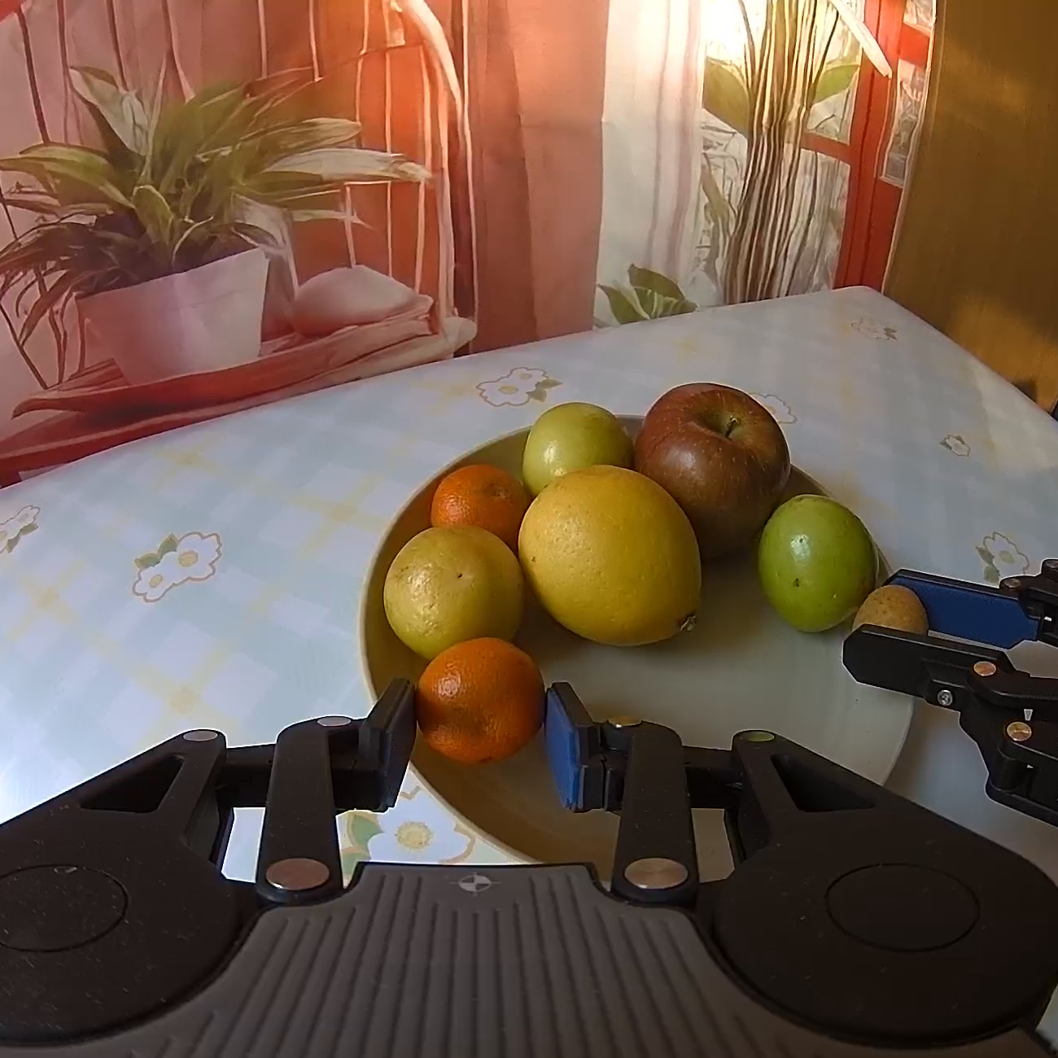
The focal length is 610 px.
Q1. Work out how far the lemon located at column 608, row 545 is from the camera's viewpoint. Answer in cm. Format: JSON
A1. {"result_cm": 17.6}

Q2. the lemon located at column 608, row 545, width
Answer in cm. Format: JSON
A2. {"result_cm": 5.5}

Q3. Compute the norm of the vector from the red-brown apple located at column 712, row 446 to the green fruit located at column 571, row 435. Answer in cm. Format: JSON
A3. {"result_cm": 5.3}

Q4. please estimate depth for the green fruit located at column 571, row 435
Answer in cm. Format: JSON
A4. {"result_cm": 22.1}

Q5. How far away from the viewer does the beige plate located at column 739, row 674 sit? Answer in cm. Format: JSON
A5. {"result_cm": 19.7}

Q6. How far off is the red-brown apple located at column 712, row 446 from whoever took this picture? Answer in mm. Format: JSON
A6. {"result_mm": 195}

